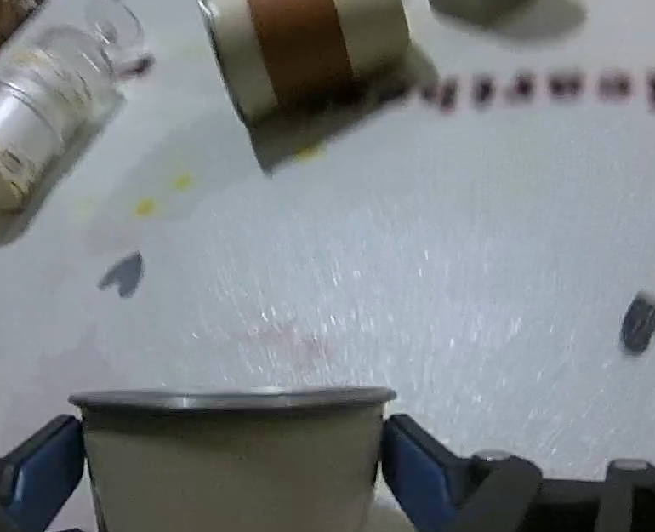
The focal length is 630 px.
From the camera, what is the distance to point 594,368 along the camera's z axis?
19.7 centimetres

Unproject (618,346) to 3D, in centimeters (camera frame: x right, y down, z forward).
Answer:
(10.0, 2.6, 19.9)

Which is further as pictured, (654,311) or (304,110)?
(304,110)

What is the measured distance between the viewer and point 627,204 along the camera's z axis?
9.14 inches

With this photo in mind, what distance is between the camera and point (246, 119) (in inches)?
13.13

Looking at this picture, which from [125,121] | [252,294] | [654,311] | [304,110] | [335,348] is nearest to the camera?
[654,311]

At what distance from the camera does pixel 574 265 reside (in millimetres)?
225

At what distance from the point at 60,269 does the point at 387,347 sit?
20.0cm

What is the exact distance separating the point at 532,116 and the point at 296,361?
15.6 cm

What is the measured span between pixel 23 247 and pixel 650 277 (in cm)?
34.0

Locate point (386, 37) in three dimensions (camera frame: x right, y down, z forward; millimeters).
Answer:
(32, -116, 309)

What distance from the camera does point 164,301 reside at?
28.6 cm

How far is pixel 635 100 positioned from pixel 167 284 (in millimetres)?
238

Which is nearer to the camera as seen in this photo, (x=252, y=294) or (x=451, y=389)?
(x=451, y=389)

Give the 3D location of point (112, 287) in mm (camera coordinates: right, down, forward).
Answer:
(-107, 11, 305)

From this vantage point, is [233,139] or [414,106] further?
[233,139]

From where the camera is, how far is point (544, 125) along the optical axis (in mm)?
274

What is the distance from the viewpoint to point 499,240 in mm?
243

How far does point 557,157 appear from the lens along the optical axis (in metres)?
0.260

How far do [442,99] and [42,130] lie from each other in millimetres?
253

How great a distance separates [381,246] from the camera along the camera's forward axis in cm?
26.2

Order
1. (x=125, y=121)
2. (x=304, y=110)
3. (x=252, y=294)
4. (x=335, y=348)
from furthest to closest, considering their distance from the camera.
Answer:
(x=125, y=121)
(x=304, y=110)
(x=252, y=294)
(x=335, y=348)

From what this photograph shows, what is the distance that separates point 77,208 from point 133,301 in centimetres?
10.6
